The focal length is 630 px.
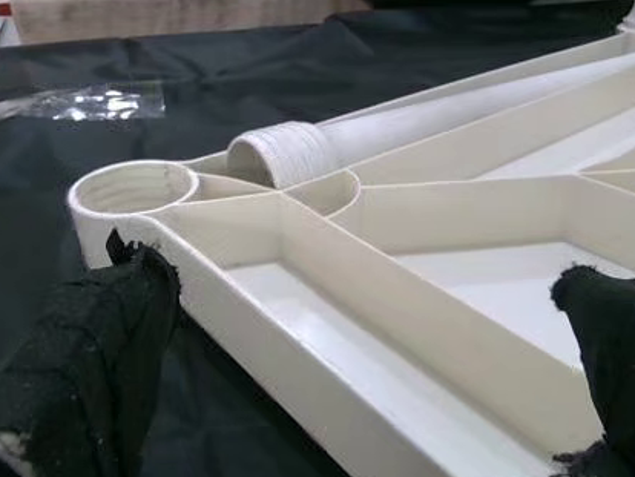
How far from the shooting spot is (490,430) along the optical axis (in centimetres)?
17.2

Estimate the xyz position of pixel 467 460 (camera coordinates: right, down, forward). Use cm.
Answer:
(3.9, 5.8, 16.5)

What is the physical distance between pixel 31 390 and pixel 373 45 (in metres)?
0.525

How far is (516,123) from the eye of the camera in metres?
0.316

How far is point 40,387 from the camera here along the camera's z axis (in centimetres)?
6.6

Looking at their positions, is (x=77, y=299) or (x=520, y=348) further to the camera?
(x=520, y=348)

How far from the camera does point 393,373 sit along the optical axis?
0.191 meters

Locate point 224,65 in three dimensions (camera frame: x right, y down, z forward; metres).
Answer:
(-0.075, -0.141, 0.504)

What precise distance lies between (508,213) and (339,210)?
6.7 cm

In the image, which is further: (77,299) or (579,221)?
(579,221)

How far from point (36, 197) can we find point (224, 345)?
164 mm

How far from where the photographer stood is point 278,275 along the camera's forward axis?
23.3 cm

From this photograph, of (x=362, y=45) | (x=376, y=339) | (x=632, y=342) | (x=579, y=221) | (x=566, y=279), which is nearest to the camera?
(x=632, y=342)

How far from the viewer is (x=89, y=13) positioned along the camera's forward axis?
0.826 m

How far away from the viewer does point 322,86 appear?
0.451 metres

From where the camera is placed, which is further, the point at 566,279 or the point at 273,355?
the point at 273,355

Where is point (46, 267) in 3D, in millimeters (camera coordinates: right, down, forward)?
(-108, 11, 254)

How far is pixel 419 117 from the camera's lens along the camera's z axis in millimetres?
304

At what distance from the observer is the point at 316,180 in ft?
0.826

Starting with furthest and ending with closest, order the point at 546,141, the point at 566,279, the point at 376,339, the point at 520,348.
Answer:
the point at 546,141 → the point at 376,339 → the point at 520,348 → the point at 566,279

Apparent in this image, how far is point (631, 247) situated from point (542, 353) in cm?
9.2

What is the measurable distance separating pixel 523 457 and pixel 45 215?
229 millimetres

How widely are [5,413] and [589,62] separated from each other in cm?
45.4
